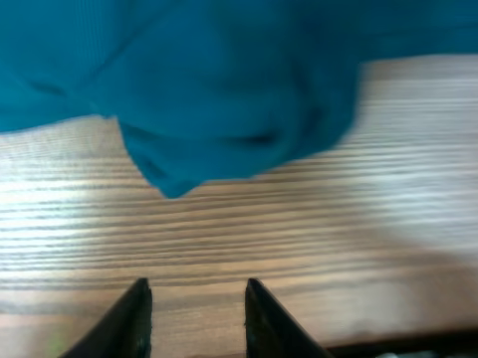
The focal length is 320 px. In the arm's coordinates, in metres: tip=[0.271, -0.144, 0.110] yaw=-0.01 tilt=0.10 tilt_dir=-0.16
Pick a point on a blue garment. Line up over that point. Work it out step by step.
Blue garment: pixel (11, 73)
Going straight down, the gripper lands at: (181, 152)
Error right in the image ≈ -0.086 m
Error up in the image ≈ 0.046 m
Image right, in the arm's axes = (cos(yaw), sin(yaw)) = (cos(-0.01), sin(-0.01)) = (1.000, -0.010)
Image up, in the arm's axes = (-sin(yaw), cos(yaw)) = (0.010, 1.000)
Move = error right * image right + error up * image up = -0.086 * (1.000, -0.010) + 0.046 * (0.010, 1.000) = (-0.086, 0.047) m
New position = tip + move = (0.271, -0.144) + (-0.086, 0.047) = (0.185, -0.097) m
Length of the move = sqrt((-0.086)^2 + 0.047^2) = 0.098 m
Lined up already (within 0.02 m)? 0.098 >= 0.02, so no
